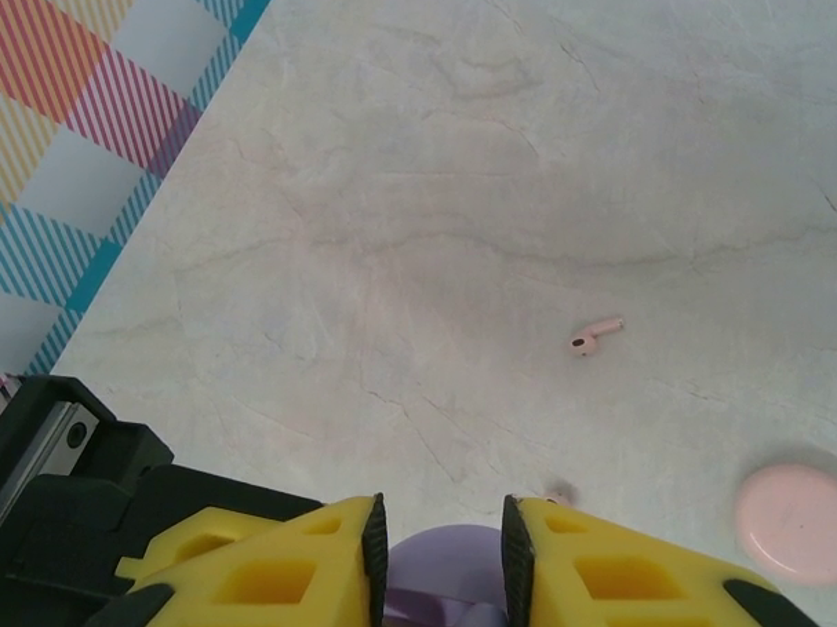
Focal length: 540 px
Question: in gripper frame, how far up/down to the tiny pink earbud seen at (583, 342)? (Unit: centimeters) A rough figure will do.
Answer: 7 cm down

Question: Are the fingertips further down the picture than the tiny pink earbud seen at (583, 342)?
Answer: Yes

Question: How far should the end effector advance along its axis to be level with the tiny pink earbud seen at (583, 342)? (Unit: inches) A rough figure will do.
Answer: Around 8 in

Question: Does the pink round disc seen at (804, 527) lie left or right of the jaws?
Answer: Right

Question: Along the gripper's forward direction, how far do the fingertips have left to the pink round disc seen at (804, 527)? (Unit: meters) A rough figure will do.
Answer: Around 0.10 m

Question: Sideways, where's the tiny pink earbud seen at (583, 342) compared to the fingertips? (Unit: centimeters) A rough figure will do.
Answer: 8 cm right

